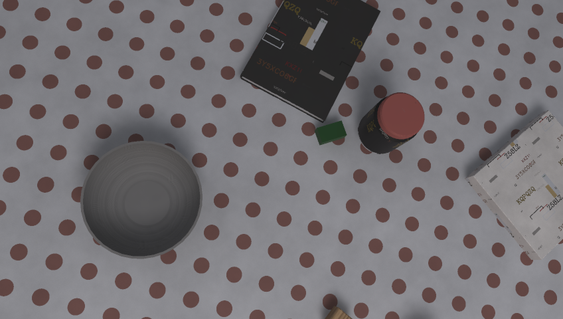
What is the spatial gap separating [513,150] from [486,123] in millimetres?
59

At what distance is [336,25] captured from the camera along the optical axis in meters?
0.751

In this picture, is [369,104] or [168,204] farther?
[369,104]

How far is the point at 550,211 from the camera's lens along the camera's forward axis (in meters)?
0.726

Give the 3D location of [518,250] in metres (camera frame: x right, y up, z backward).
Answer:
(0.352, -0.134, -0.733)

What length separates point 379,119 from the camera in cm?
64.6

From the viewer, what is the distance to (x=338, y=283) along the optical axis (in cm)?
68.4

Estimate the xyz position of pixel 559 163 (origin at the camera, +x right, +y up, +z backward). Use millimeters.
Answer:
(418, -5, -745)

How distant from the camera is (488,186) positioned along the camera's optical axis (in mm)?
720

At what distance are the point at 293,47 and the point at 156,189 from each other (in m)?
0.287

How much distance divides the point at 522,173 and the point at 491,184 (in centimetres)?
5.5

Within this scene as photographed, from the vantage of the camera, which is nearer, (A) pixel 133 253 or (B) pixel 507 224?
(A) pixel 133 253

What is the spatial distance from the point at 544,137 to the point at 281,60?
415 millimetres

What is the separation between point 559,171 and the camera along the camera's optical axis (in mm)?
742

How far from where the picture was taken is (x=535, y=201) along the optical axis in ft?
2.382

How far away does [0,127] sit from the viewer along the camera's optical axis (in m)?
0.662

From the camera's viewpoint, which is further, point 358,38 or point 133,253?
point 358,38
